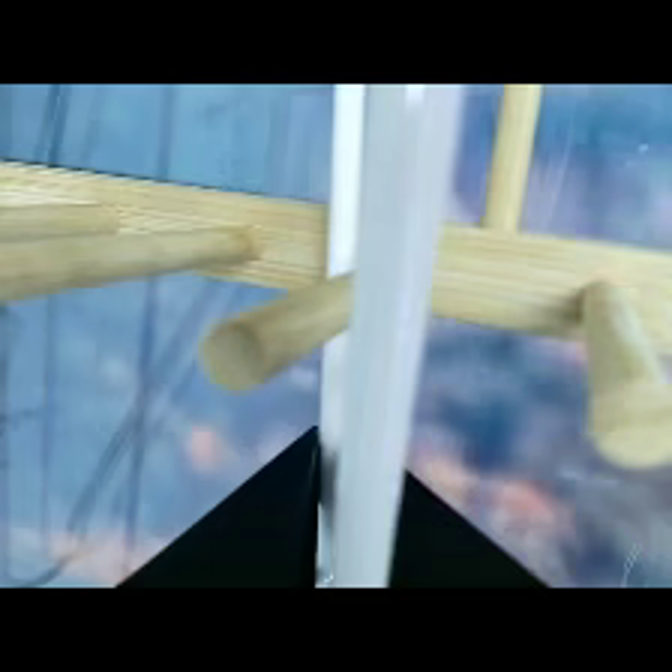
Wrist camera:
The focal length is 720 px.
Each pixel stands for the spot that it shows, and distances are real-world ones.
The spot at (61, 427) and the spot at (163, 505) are 4.0 centimetres apart.
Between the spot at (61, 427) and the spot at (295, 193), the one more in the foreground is the spot at (295, 193).
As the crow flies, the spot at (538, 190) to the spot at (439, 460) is 6.8 centimetres.
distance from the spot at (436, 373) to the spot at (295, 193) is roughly 5.6 centimetres
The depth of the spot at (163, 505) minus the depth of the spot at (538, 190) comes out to 5.6 centimetres.
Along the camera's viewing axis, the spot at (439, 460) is 17.6 centimetres out.
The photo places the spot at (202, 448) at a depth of 20.1 centimetres.
